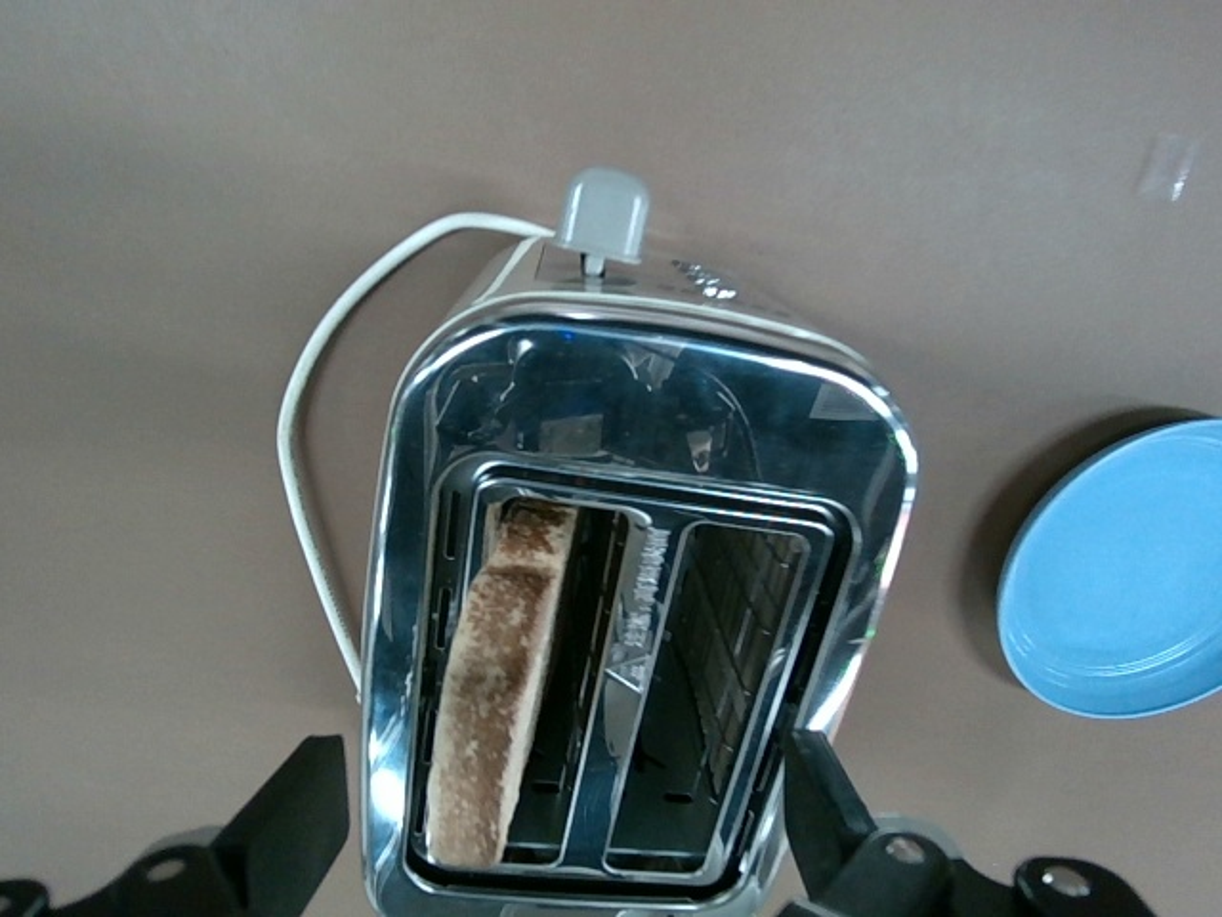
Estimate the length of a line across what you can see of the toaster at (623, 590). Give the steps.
Real size: about 15.0 cm
Endpoints: (371, 557), (873, 624)
Size in the image = sqrt((873 - 371)^2 + (624 - 557)^2) = 506 px
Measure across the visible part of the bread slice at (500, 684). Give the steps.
Real size: about 2.3 cm
Endpoints: (446, 674), (541, 693)
Size in the image = sqrt((541 - 446)^2 + (693 - 674)^2) = 97 px
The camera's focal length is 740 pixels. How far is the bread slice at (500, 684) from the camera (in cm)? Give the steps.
Depth = focal length * real size / size in the image = 740 * 2.3 / 97 = 17.5 cm
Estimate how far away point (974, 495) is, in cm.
41.8
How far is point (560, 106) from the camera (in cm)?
32.6
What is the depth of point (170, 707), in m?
0.43
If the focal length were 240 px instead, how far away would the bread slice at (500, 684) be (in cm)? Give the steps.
Depth = focal length * real size / size in the image = 240 * 2.3 / 97 = 5.7 cm
